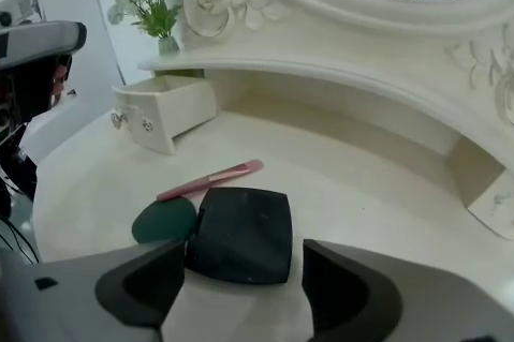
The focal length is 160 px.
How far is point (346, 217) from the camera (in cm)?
12.0
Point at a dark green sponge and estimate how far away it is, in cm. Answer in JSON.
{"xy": [163, 221], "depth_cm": 12.4}
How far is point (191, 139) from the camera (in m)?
0.212
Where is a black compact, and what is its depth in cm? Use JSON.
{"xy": [243, 235], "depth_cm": 10.1}
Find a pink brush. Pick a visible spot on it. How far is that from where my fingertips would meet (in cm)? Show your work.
Where the fingertips would meet: pixel (227, 235), depth ~ 10.7 cm
Pink brush: pixel (211, 180), depth ~ 15.3 cm
Ahead = object depth - fingertip depth = 15.3 - 10.7 = 4.6 cm
Right of the fingertips ~ -1.8 cm
Down from the fingertips ~ -3.2 cm
Straight-line distance = sqrt(ahead**2 + right**2 + down**2) = sqrt(4.6**2 + (-1.8)**2 + (-3.2)**2) = 5.9 cm
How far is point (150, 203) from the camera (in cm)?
14.5
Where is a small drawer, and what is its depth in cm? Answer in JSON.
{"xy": [165, 109], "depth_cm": 16.8}
